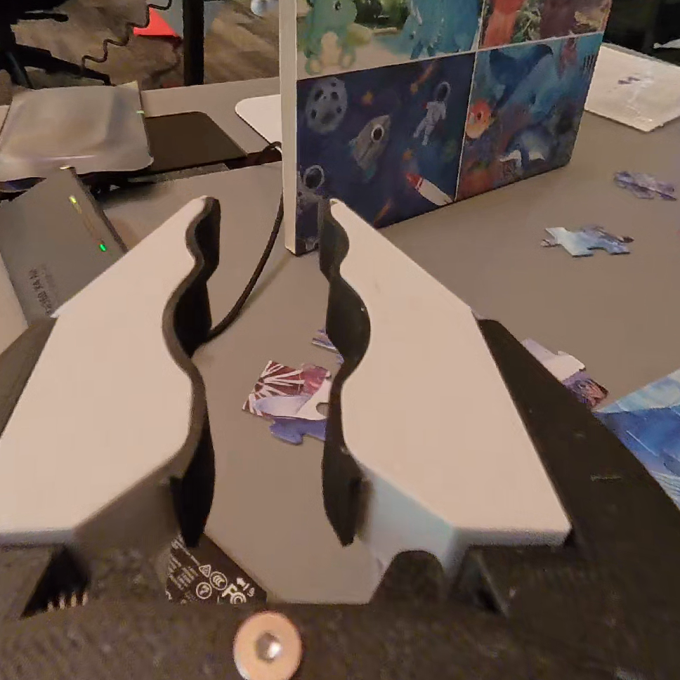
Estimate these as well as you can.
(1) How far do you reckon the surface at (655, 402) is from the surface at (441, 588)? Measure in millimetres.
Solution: 290
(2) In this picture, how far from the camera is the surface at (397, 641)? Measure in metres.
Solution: 0.056
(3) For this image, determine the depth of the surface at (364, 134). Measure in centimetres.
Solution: 34.3
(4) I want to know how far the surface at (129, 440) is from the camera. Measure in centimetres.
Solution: 7.4
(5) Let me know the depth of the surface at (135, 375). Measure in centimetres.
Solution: 8.2
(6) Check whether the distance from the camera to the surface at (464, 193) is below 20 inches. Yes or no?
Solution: Yes.
